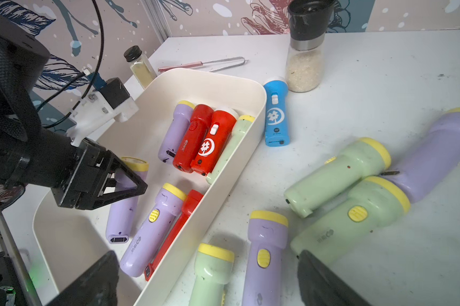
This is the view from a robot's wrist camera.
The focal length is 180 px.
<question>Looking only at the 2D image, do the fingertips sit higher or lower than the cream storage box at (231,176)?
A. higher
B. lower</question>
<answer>B. lower</answer>
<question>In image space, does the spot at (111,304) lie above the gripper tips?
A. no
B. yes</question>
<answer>A. no</answer>
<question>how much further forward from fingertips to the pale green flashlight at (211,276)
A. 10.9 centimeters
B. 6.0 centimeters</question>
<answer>B. 6.0 centimeters</answer>
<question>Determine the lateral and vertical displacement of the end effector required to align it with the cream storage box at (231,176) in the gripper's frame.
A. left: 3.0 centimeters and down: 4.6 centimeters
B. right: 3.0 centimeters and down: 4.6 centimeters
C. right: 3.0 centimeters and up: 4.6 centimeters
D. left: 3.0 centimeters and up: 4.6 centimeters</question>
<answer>B. right: 3.0 centimeters and down: 4.6 centimeters</answer>
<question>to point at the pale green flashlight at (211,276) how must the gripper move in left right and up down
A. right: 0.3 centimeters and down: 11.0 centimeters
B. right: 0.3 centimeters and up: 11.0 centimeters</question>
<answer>A. right: 0.3 centimeters and down: 11.0 centimeters</answer>
